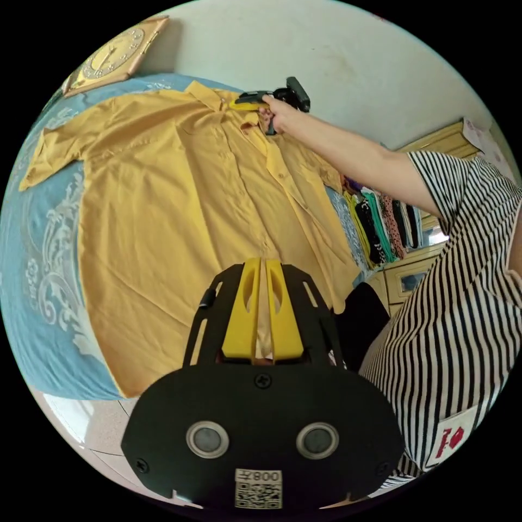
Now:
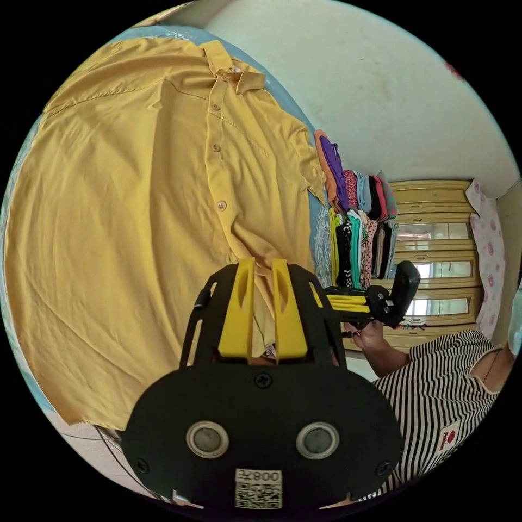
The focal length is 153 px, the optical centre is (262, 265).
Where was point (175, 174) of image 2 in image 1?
[212, 192]
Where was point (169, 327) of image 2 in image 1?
hidden
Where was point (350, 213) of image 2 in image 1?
[363, 190]
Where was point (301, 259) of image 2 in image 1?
[327, 238]
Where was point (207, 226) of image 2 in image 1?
[244, 222]
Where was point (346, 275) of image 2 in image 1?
[377, 249]
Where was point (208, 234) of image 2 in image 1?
[246, 227]
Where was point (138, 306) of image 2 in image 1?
[206, 280]
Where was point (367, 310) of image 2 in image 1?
moved
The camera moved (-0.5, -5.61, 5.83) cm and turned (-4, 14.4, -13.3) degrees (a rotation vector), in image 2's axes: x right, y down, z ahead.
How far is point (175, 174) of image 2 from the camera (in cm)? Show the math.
Same point in image 1: (212, 192)
Lens distortion: too large to triangulate
Depth ≈ 14.5 cm
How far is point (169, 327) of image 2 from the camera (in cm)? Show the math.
Same point in image 1: hidden, so can't triangulate
Depth ≈ 13.8 cm
